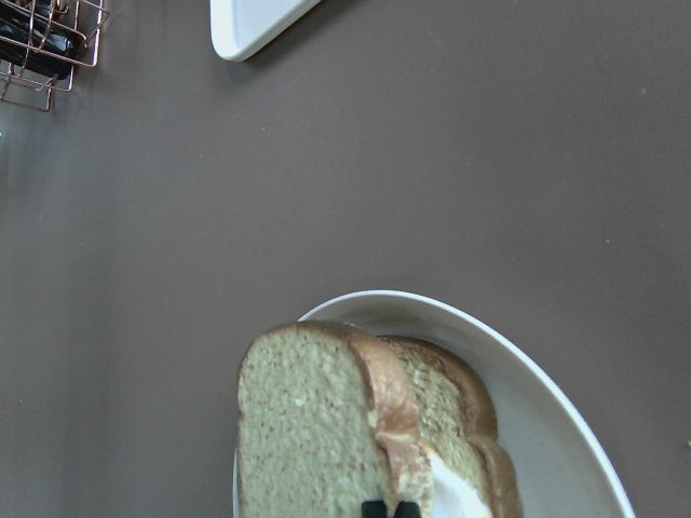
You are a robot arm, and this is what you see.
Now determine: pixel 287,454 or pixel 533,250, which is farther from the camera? pixel 533,250
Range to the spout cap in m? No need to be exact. Spout cap not visible
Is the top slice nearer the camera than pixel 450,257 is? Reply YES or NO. YES
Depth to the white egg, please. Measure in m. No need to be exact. 0.18
